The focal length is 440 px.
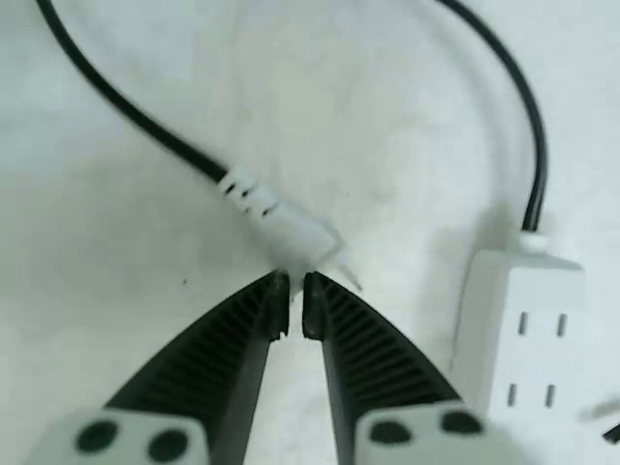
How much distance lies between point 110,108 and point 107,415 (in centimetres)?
8.8

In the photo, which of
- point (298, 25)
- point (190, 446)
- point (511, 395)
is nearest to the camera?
point (190, 446)

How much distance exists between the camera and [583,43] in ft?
0.449

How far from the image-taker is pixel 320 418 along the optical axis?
15.2cm

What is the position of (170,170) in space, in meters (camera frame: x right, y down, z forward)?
(-0.040, -0.017, 0.132)

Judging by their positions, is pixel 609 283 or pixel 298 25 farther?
pixel 609 283

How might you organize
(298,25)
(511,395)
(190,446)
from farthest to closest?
(511,395)
(298,25)
(190,446)

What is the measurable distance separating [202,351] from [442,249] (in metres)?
0.086

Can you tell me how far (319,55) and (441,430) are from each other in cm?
10.2

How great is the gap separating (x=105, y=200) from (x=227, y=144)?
40mm

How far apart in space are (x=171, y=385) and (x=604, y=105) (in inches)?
5.98

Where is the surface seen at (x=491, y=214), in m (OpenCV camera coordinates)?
(0.062, -0.004, 0.146)

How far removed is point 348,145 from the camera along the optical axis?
136 mm

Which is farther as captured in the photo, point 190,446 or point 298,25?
point 298,25

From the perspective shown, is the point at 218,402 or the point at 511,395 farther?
the point at 511,395

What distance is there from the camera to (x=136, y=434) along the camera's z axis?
0.073 meters

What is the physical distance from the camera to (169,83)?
128mm

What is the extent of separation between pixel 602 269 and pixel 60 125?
182 millimetres

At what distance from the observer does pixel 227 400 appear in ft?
0.282

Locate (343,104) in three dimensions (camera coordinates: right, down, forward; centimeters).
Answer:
(1.2, -3.7, 13.3)

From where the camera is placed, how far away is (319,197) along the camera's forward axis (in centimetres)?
14.1

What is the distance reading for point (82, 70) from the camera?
0.413 ft

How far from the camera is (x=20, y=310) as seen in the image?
5.38 inches
